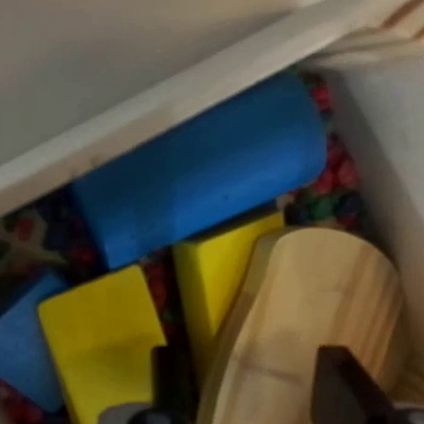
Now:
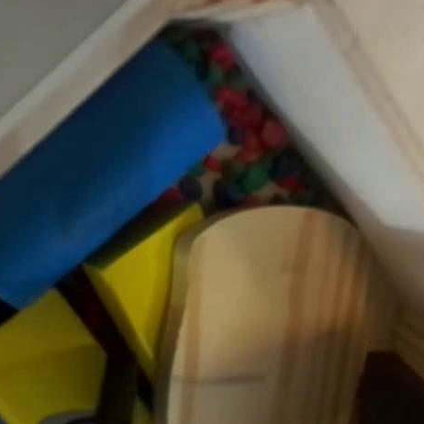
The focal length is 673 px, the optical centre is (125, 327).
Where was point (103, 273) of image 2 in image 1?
moved
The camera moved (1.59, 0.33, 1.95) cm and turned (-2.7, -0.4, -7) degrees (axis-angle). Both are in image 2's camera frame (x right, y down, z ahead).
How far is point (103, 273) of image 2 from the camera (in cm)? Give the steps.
Same point in image 1: it moved, so can't triangulate
Estimated depth ≈ 15.0 cm
